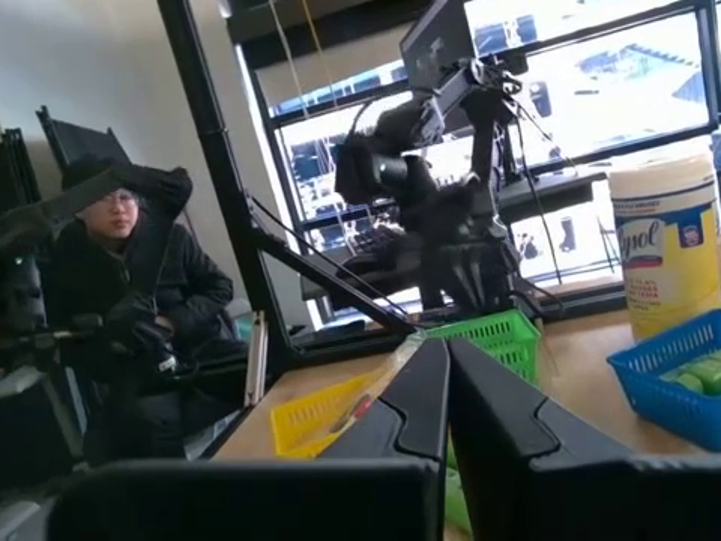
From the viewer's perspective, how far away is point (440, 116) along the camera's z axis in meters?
0.608

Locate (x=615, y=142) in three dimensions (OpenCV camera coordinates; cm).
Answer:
(173.2, -87.5, 314.3)

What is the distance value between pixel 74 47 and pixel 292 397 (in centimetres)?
311.1

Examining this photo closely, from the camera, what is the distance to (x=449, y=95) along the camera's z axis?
64.9 cm

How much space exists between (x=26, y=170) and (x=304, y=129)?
1.698 metres

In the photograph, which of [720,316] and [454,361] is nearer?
[454,361]

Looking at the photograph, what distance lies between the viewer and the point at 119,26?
10.729ft

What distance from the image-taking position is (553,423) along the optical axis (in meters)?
0.064

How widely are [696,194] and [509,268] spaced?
28.3 centimetres

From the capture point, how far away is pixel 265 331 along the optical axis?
0.785 metres

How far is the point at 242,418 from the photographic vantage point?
675mm

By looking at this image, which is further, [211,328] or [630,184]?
[211,328]

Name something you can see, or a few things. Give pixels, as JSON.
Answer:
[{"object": "person", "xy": [126, 301]}]

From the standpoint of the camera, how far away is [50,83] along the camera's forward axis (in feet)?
9.142

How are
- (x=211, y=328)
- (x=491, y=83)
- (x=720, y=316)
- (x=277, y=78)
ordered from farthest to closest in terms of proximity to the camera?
1. (x=277, y=78)
2. (x=211, y=328)
3. (x=491, y=83)
4. (x=720, y=316)

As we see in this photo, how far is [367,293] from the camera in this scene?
1017 millimetres

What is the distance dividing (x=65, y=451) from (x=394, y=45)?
2987 millimetres

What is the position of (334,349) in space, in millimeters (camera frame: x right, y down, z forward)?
(-41, 129, 808)
